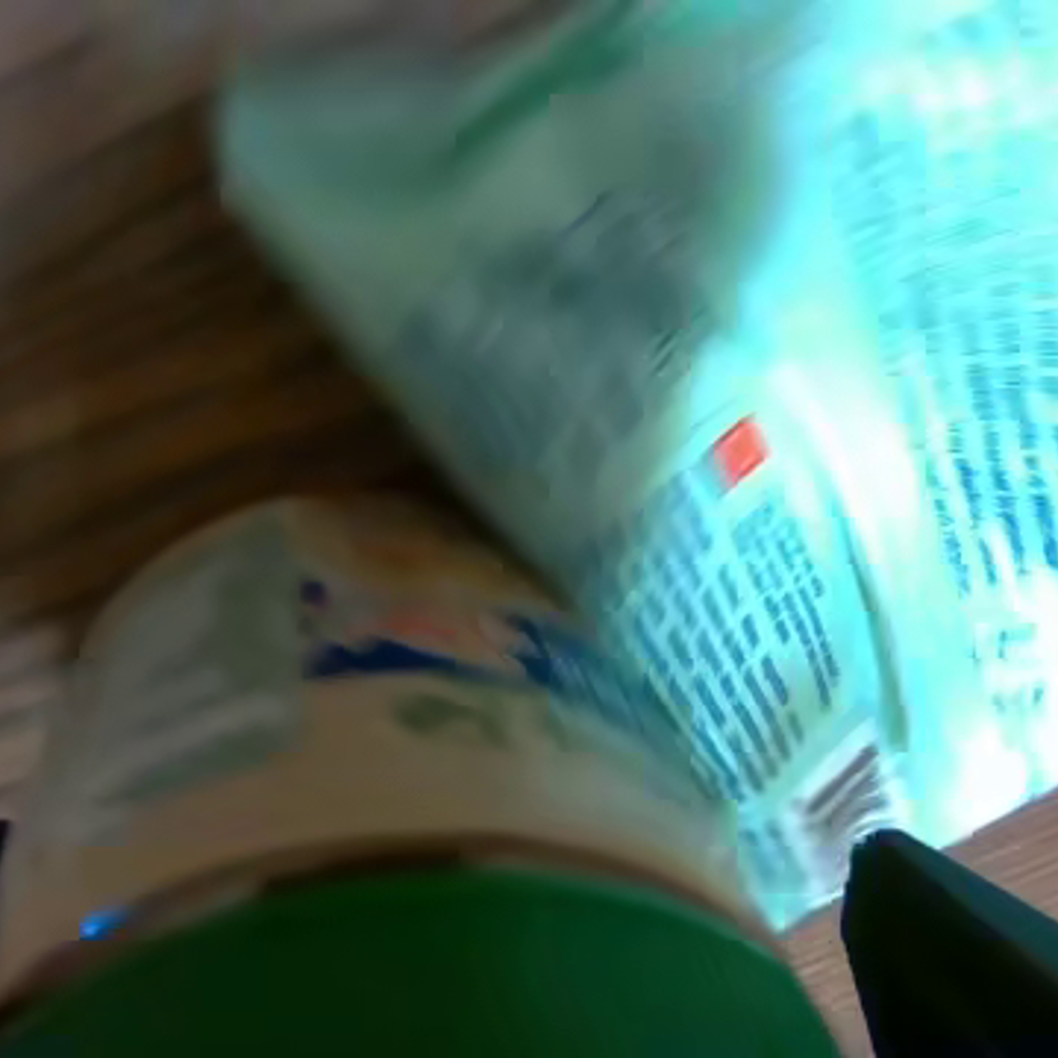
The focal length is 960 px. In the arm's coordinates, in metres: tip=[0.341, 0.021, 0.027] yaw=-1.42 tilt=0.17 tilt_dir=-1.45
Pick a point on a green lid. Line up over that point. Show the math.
Green lid: pixel (427, 959)
Spot straight below the gripper: (404, 687)
Offset right in the picture ≈ -0.007 m, ignoring height (the point only appears right of the landing spot because of the viewpoint)
Offset up in the picture ≈ 0.027 m, ignoring height (the point only appears below the landing spot because of the viewpoint)
Picture right, in the arm's axes = (cos(yaw), sin(yaw)) = (cos(-1.42), sin(-1.42)) = (0.150, -0.989)
Picture up, in the arm's axes = (-sin(yaw), cos(yaw)) = (0.989, 0.150)
Move = offset right × picture right + offset up × picture up = -0.007 × (0.150, -0.989) + 0.027 × (0.989, 0.150) = (0.026, 0.011) m
Goal = tip + move = (0.341, 0.021) + (0.026, 0.011) = (0.367, 0.032) m
Distance to move = √(0.026² + 0.011²) = 0.028 m
Lined up before the move (within 0.02 m)? 0.028 ≥ 0.02, so no
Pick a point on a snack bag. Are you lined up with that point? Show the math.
Snack bag: pixel (765, 265)
Spot straight below the gripper: (404, 687)
Offset right in the picture ≈ 0.037 m
Offset up in the picture ≈ 0.055 m
Picture right, in the arm's axes = (cos(yaw), sin(yaw)) = (cos(-1.42), sin(-1.42)) = (0.150, -0.989)
Picture up, in the arm's axes = (-sin(yaw), cos(yaw)) = (0.989, 0.150)
Move = offset right × picture right + offset up × picture up = 0.037 × (0.150, -0.989) + 0.055 × (0.989, 0.150) = (0.060, -0.028) m
Goal = tip + move = (0.341, 0.021) + (0.060, -0.028) = (0.401, -0.007) m
Distance to move = √(0.060² + (-0.028)²) = 0.066 m
Lined up (within 0.02 m)? 0.066 ≥ 0.02, so no
